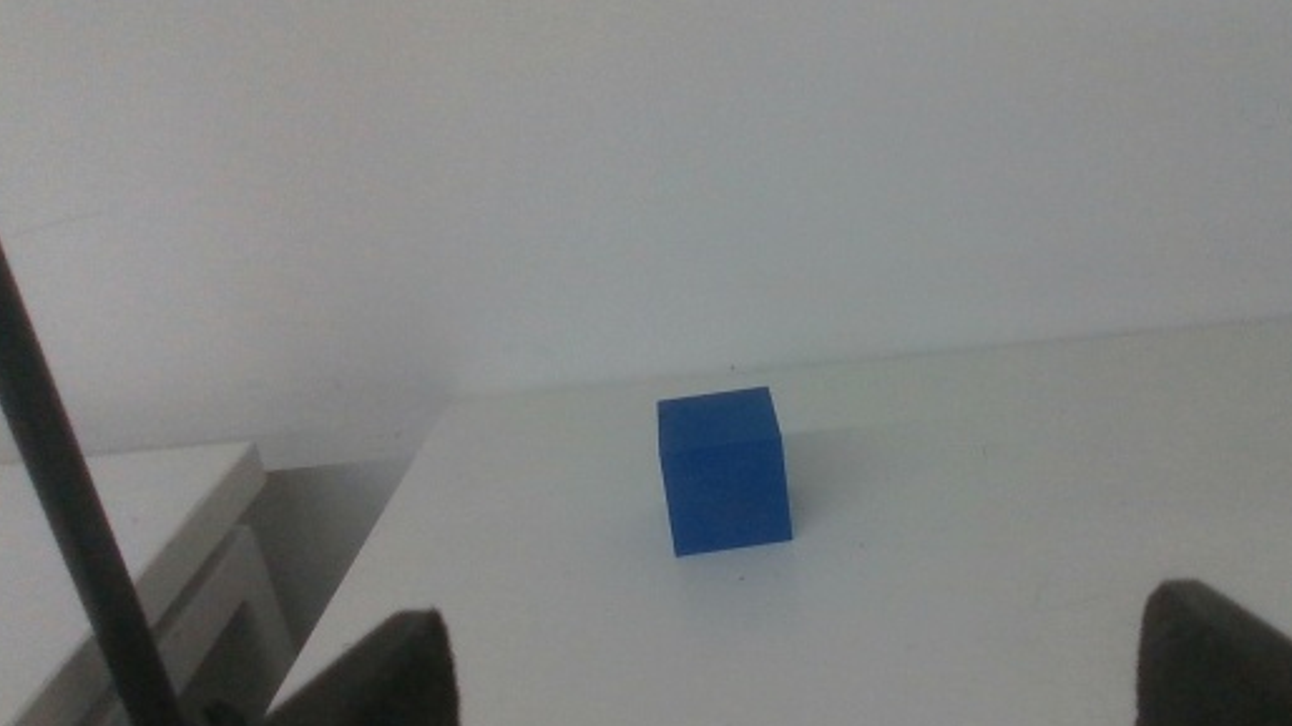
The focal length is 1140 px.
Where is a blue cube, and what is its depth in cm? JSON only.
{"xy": [720, 428], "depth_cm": 48.2}
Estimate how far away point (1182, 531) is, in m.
0.467
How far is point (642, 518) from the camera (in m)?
0.526
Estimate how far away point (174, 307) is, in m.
0.649
